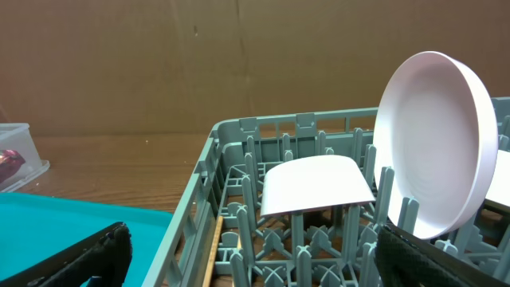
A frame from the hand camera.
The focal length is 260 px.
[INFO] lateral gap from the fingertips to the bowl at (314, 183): right 2.2 in
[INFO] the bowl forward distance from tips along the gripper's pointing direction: 5.2 in
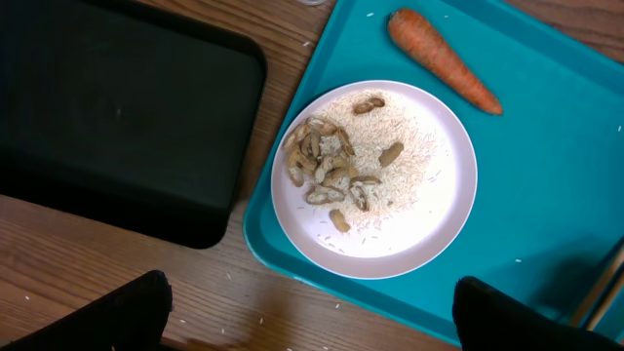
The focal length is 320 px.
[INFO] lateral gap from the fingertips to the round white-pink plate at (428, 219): right 4.5 in
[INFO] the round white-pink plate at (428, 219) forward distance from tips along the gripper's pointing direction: 7.4 in
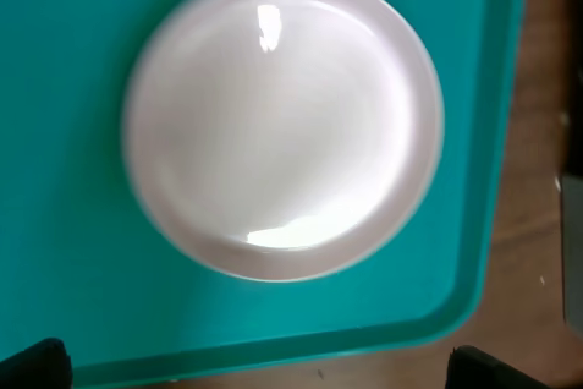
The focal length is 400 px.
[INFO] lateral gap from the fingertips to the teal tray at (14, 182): left 6.1 in
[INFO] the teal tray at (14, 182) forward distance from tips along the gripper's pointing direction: 6.4 in
